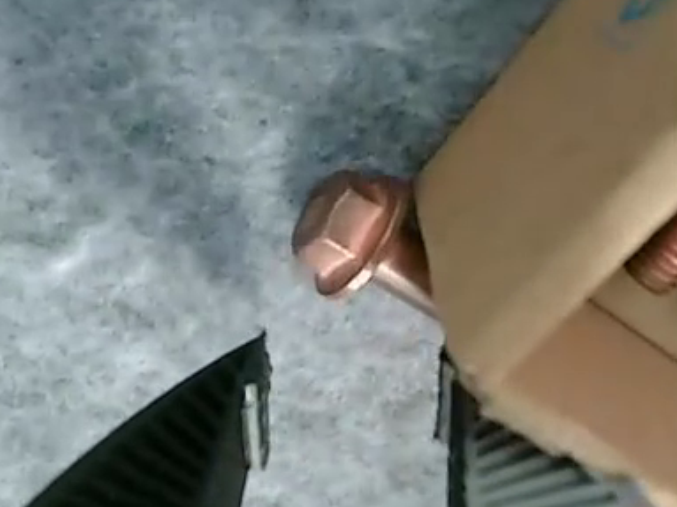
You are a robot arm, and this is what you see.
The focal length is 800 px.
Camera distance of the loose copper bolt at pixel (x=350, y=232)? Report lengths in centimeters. Depth: 11.7 cm.
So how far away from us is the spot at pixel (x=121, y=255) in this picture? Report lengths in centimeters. That's 12.5 cm.
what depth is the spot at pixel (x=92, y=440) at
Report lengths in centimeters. Close to 14.0 cm.
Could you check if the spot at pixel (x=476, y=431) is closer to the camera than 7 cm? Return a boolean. false
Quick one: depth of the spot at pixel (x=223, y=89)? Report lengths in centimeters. Around 11.4 cm.
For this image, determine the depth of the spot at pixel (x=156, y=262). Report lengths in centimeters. Close to 12.5 cm.
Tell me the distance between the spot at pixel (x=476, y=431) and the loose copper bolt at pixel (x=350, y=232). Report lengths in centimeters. Estimated: 3.4 cm.
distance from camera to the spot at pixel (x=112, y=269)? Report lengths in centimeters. 12.6 cm.
